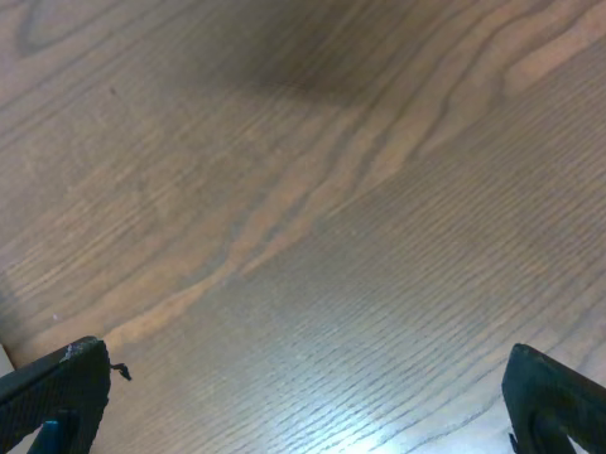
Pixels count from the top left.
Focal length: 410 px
What depth does the camera see the spot at pixel (129, 122) at? A rough figure will do.

0.32 meters

Quick one: depth of the spot at pixel (437, 257)? A rough figure will do.

0.28 meters

Which one's further back, the spot at pixel (527, 409) or the spot at pixel (538, 212)?

the spot at pixel (538, 212)

Depth of the spot at pixel (234, 211) from the viewer? A rough figure will do.

0.30 meters

From where this photo was taken, how far away is the spot at pixel (227, 168)? A rough figure will do.

0.30 meters

Please determine how far apart the spot at pixel (234, 211) and the spot at pixel (129, 122) are. A rough figure will do.

0.11 meters

Find the real distance, not the image one, between the spot at pixel (256, 90) and the spot at pixel (538, 212). A rough figure will do.

0.21 meters

